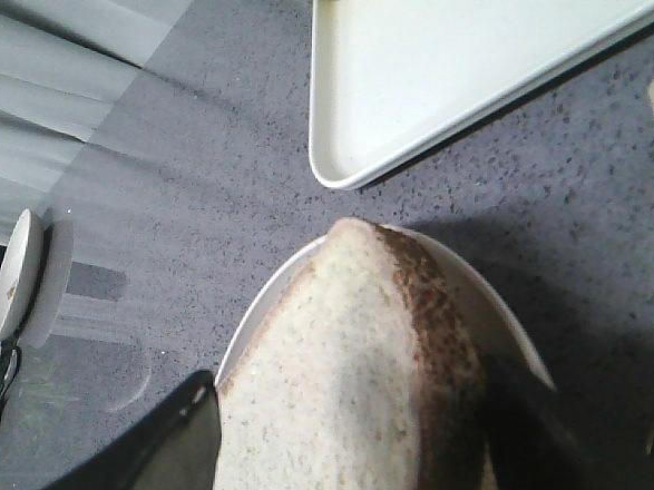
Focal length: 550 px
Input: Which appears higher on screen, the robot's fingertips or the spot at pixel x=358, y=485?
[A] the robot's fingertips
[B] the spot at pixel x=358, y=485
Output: A
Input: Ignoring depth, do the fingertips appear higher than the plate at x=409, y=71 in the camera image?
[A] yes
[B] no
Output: B
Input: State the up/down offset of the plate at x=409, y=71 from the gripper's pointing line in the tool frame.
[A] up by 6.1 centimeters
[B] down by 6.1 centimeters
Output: A
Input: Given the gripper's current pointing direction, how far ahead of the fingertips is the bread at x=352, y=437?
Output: 1.6 centimeters
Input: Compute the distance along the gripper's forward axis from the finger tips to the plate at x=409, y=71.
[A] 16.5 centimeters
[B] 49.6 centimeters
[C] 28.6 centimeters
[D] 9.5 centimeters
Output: A
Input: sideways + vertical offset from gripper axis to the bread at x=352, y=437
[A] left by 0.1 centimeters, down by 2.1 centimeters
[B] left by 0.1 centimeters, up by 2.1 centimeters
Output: A
